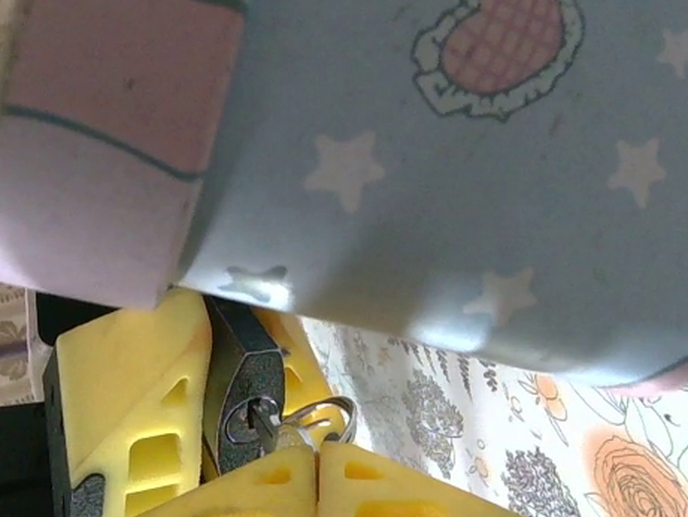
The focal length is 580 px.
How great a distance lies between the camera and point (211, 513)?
71 millimetres

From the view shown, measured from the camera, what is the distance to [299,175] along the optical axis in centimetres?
6.0

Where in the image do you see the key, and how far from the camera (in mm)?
(275, 420), 115 mm

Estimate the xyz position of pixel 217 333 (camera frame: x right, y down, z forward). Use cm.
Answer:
(-2.4, 1.4, 10.9)

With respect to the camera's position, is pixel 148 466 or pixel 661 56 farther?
pixel 148 466

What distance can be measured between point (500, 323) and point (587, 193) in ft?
0.058

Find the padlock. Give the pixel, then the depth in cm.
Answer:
[238, 380], 10.6 cm

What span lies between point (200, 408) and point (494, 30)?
85 mm

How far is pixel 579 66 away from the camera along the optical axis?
6.3cm

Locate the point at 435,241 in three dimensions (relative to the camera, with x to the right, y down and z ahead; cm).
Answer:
(1.0, -0.2, 6.5)

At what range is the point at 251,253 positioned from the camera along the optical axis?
64 millimetres

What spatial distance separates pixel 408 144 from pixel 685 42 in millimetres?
33

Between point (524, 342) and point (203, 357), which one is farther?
point (203, 357)

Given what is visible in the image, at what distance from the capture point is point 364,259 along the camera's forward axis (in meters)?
0.066

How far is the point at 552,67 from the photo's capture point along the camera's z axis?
62 mm

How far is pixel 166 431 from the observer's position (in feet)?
0.357

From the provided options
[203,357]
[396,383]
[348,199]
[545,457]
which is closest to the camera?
[348,199]

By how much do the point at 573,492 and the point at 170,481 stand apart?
14.8 centimetres

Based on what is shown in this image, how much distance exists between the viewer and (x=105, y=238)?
59 mm
